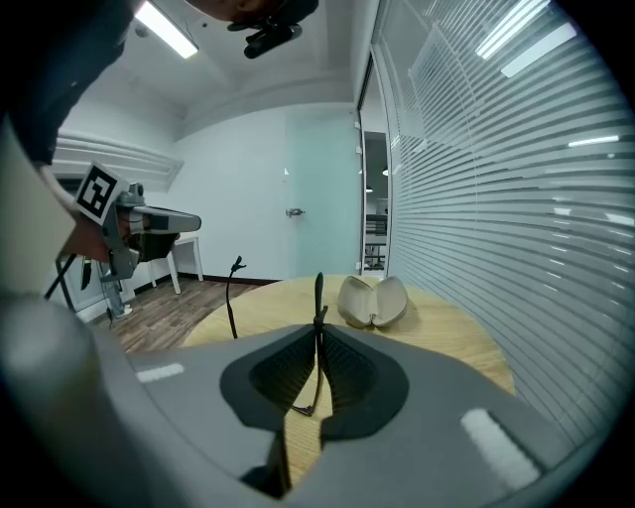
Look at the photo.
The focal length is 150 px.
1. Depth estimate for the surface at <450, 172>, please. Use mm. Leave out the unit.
357
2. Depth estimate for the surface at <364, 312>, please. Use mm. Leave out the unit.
301
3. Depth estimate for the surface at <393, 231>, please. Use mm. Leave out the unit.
806
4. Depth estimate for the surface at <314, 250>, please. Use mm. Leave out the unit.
1835
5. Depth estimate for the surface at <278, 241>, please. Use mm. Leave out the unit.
1890
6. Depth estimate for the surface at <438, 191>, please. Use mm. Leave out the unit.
432
